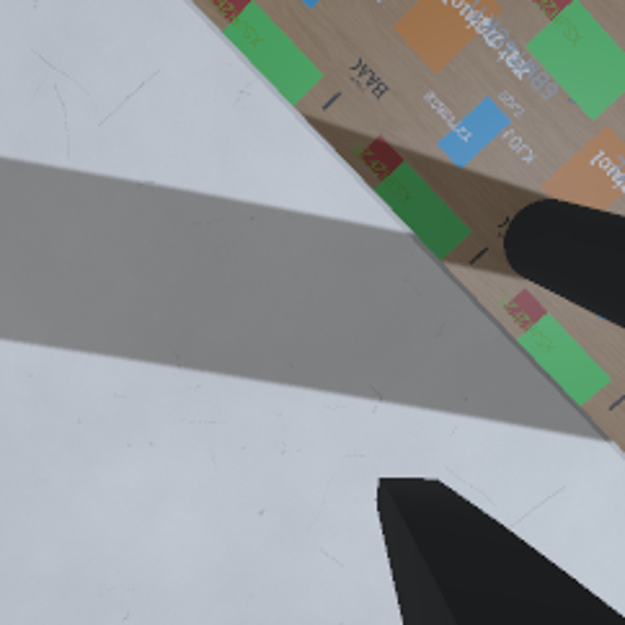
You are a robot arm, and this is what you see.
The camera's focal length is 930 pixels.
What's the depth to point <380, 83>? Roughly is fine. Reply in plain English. About 0.98m from the camera.
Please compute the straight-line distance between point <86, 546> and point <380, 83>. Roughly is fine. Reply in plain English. They're about 0.74m apart.
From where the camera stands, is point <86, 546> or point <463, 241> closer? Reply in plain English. Point <86, 546>, I think.
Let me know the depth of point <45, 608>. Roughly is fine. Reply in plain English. Approximately 0.33m.
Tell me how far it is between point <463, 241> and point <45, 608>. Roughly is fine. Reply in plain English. Estimated: 0.76m.
